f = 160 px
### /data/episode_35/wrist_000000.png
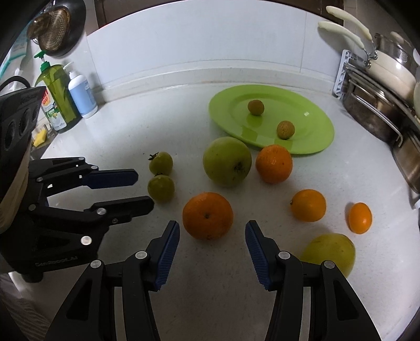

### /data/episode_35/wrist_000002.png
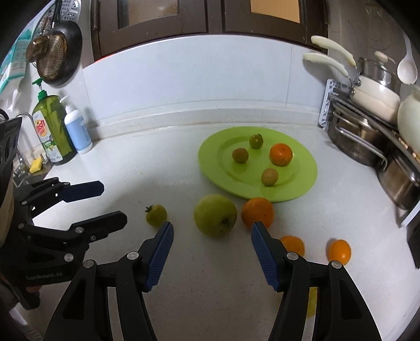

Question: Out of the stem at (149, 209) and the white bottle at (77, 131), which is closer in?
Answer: the stem

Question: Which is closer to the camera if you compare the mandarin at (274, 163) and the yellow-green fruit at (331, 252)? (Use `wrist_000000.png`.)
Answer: the yellow-green fruit

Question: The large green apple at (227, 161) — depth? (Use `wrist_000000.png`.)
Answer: 145 millimetres

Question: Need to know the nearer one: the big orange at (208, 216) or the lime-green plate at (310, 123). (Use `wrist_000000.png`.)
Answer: the big orange

